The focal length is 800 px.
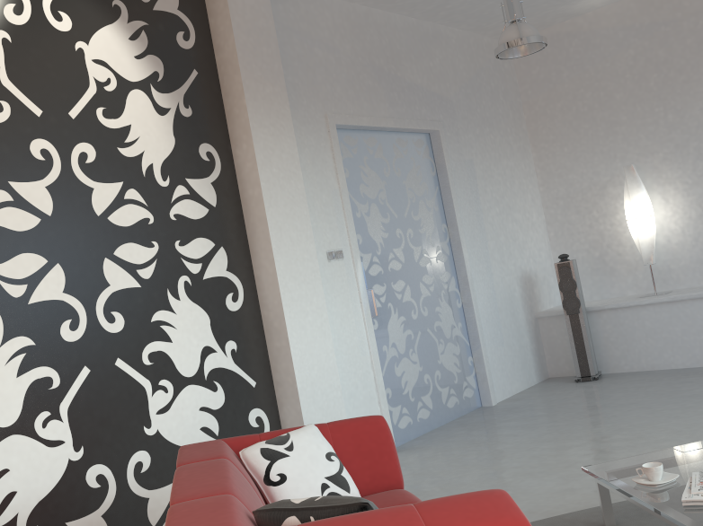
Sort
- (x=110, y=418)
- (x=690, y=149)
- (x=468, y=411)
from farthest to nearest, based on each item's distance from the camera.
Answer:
(x=690, y=149) > (x=468, y=411) > (x=110, y=418)

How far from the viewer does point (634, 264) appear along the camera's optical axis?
788 cm

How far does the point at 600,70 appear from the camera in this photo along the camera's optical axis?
788 centimetres

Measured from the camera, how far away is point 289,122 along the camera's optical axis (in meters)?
5.27

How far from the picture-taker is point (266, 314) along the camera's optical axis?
505 centimetres

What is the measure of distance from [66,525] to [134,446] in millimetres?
512

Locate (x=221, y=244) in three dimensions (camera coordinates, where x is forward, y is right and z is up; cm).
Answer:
(491, -80, 11)

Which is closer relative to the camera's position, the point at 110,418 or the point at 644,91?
the point at 110,418

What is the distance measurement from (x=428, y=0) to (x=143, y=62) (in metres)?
2.92

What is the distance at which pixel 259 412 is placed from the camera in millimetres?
4938

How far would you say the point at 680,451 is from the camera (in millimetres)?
3557

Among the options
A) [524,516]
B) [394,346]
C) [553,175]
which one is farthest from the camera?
[553,175]

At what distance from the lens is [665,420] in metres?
5.36

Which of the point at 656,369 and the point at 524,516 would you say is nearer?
the point at 524,516

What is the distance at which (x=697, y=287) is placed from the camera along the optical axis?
7412 millimetres

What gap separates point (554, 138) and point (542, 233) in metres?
1.00

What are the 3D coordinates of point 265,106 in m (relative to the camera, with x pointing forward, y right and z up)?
(5.11, -0.55, 1.01)

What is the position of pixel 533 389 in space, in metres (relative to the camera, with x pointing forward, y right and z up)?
(7.45, 1.69, -1.17)

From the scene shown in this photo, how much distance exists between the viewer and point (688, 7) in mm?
7310

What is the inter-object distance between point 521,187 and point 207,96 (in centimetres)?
410

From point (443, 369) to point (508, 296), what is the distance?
1247mm

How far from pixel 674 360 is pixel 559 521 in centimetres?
389

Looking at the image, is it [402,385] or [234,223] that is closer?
[234,223]
